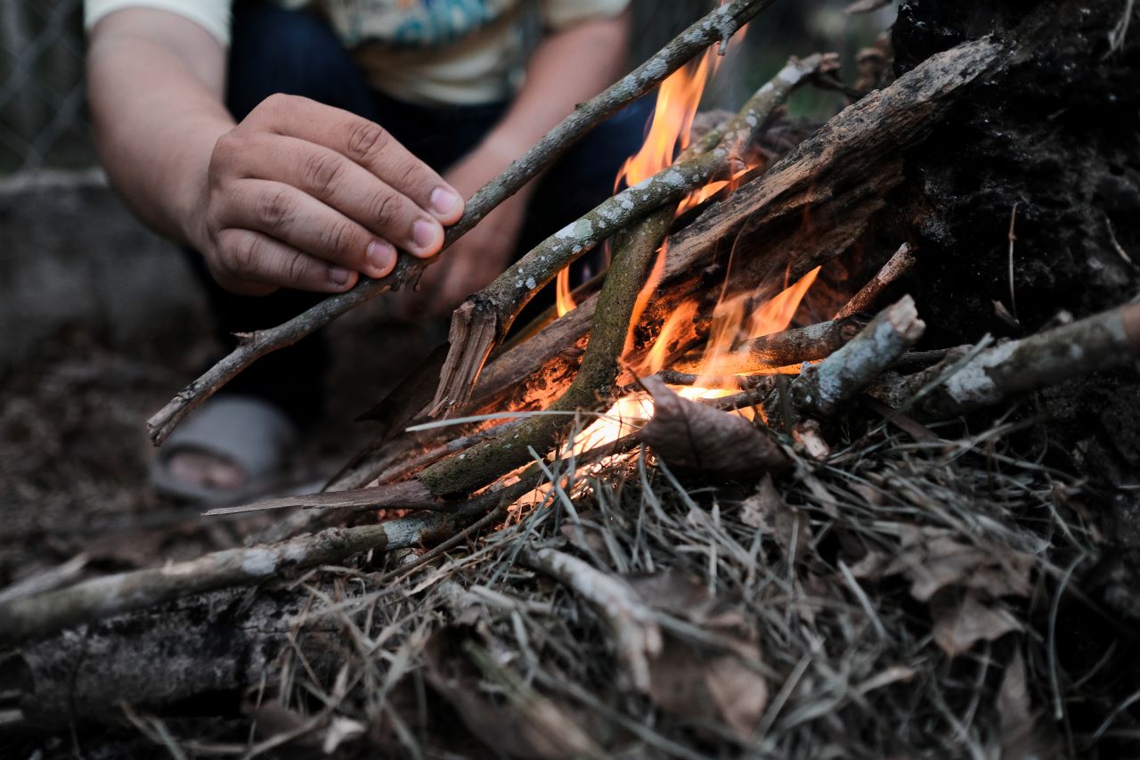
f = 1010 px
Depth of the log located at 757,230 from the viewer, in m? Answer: Approximately 0.43m.
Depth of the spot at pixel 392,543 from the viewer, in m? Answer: Approximately 0.41m.
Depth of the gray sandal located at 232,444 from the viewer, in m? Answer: Approximately 0.75m.
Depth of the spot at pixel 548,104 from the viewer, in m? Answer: Approximately 0.65m.
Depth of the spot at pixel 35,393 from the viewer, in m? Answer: Approximately 0.87m.
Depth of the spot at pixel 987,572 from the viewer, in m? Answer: Approximately 0.33m.
